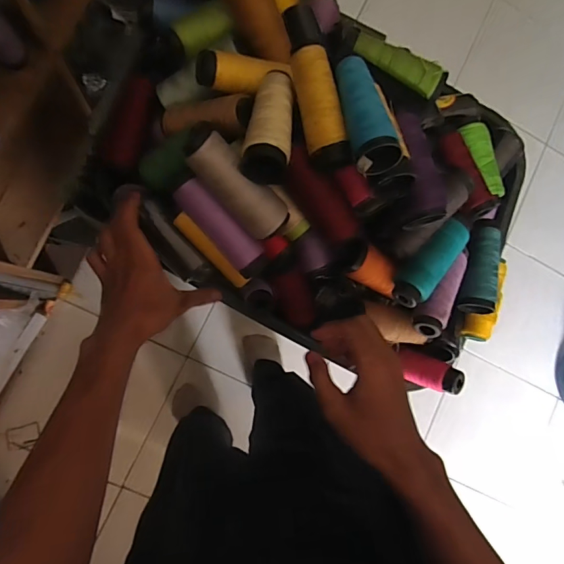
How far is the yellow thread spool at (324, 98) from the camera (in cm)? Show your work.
Edge pixels: (304, 47), (332, 166)
Real size ≈ 11.1 cm
Apparent size = √((332 - 304)² + (166 - 47)²) = 122 px
Focal length ≈ 430 px
Depth = focal length × real size / apparent size = 430 × 11.1 / 122 = 39.1 cm
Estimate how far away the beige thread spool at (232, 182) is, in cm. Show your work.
Edge pixels: (192, 132), (283, 231)
Real size ≈ 12.6 cm
Apparent size = √((283 - 192)² + (231 - 132)²) = 134 px
Depth = focal length × real size / apparent size = 430 × 12.6 / 134 = 40.4 cm
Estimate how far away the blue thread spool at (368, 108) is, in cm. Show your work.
Edge pixels: (340, 60), (385, 173)
Real size ≈ 10.7 cm
Apparent size = √((385 - 340)² + (173 - 60)²) = 122 px
Depth = focal length × real size / apparent size = 430 × 10.7 / 122 = 37.7 cm
